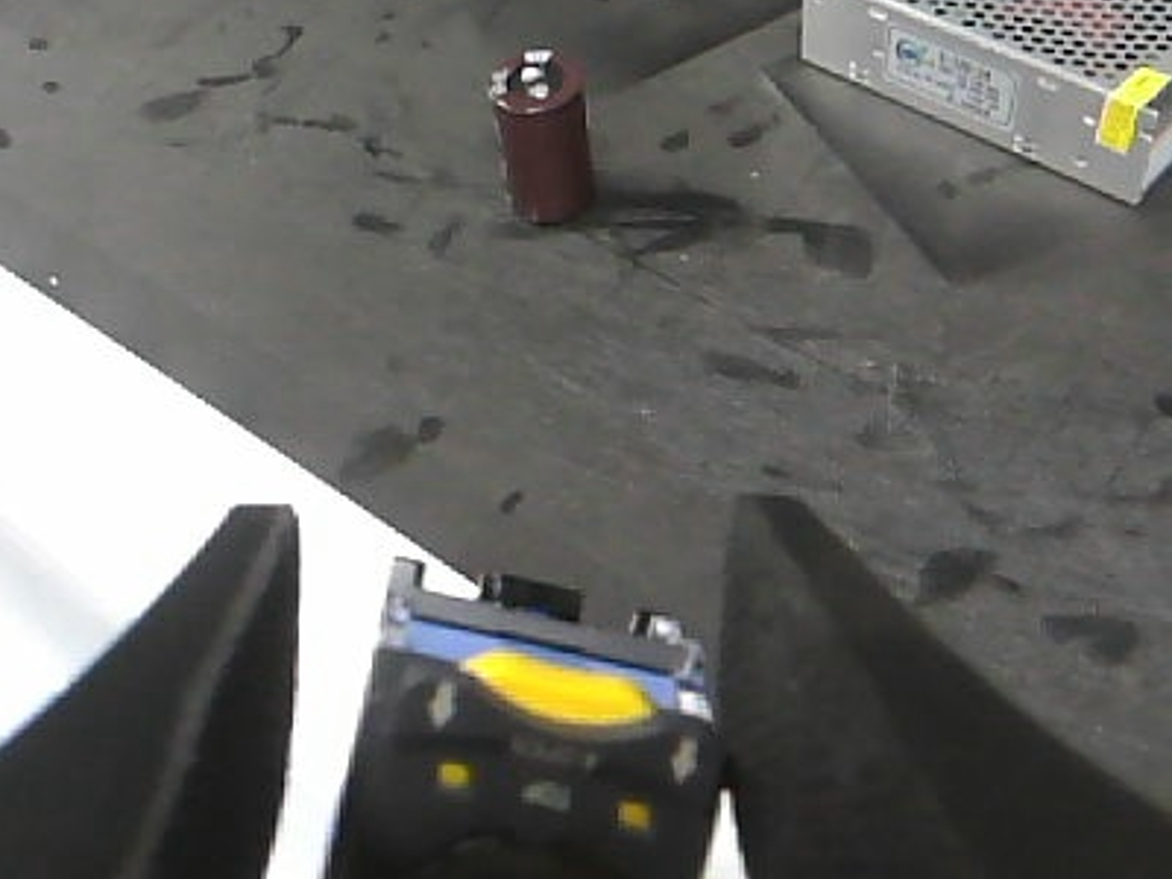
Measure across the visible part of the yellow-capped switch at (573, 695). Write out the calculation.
Physical size ≈ 1.5 cm
Edge pixels: (462, 669), (654, 714)
Size in the image = √((654 - 462)² + (714 - 669)²) = 197 px
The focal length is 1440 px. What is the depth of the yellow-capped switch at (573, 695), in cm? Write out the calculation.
Distance from the camera = focal length · physical size / size in the image = 1440 · 1.5 / 197 = 11.0 cm
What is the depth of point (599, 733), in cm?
10.7
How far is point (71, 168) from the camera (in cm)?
52.9
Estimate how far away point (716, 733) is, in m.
0.117
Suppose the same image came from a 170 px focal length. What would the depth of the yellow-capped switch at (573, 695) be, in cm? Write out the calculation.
Distance from the camera = focal length · physical size / size in the image = 170 · 1.5 / 197 = 1.3 cm
